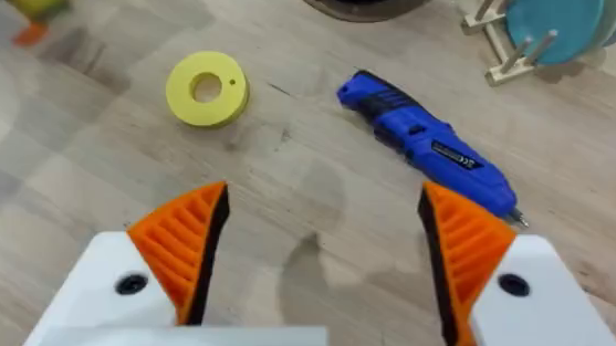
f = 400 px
the point at (30, 213) depth (from camera)	17 in.
the point at (346, 136) distance from the point at (84, 10)	14 in.
the point at (393, 251) depth value	16 in.
the point at (84, 10) depth from viewpoint	19 in.
